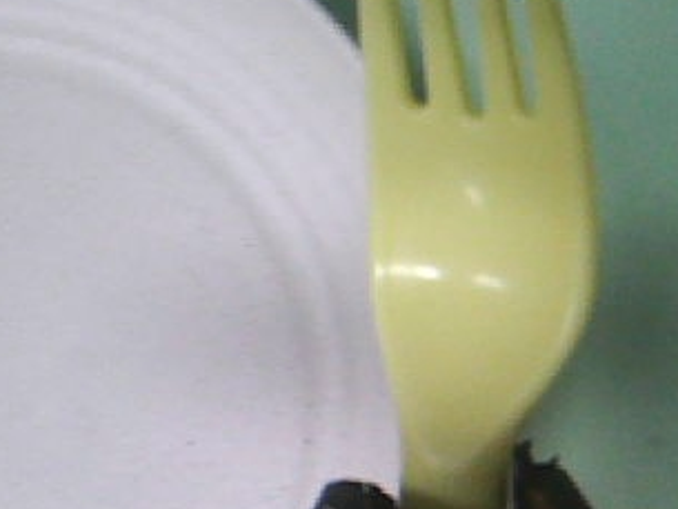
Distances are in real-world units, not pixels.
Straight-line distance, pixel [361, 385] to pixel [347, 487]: 12.1 cm.
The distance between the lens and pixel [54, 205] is 24.0 cm.
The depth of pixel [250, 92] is 23.6 cm.
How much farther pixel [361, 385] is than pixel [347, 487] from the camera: 12.1 cm.
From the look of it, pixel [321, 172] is 23.3 cm from the camera.
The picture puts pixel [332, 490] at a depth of 11.0 cm.
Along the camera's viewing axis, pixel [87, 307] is 23.9 cm out.
